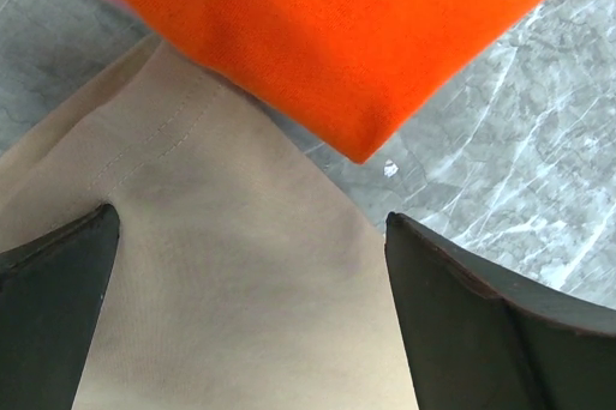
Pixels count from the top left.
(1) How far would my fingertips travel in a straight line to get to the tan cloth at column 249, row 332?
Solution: 6.3 centimetres.
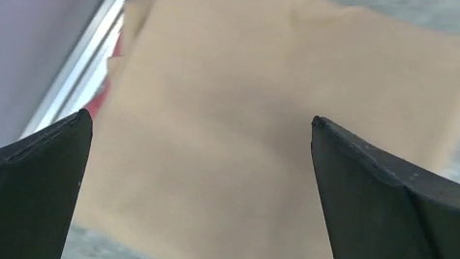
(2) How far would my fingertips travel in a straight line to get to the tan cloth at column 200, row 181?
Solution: 13.2 centimetres.
